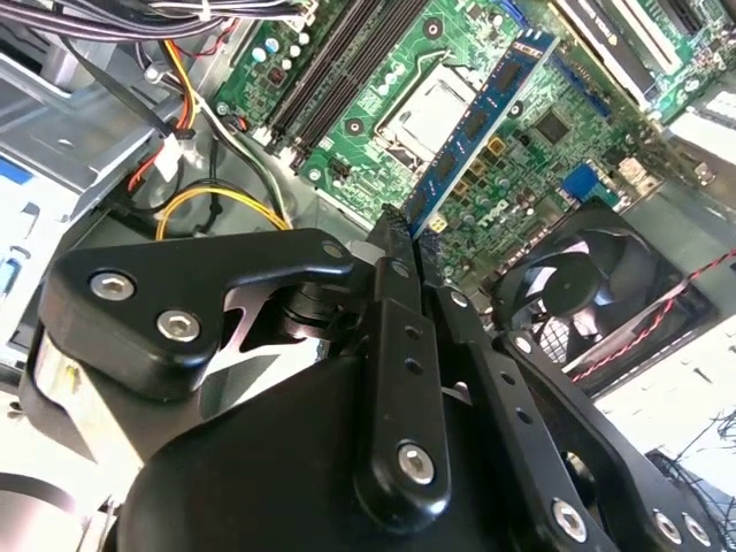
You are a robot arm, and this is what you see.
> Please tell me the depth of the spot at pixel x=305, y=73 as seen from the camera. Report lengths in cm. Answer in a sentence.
From where the picture was taken, the spot at pixel x=305, y=73 is about 27.1 cm away.
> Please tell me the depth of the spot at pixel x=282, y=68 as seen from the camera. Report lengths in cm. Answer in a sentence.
From where the picture was taken, the spot at pixel x=282, y=68 is about 27.4 cm away.
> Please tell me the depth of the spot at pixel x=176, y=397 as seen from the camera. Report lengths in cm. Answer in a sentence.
From where the picture was taken, the spot at pixel x=176, y=397 is about 7.4 cm away.
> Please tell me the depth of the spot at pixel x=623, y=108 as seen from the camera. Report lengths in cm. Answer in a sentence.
From where the picture was taken, the spot at pixel x=623, y=108 is about 24.7 cm away.
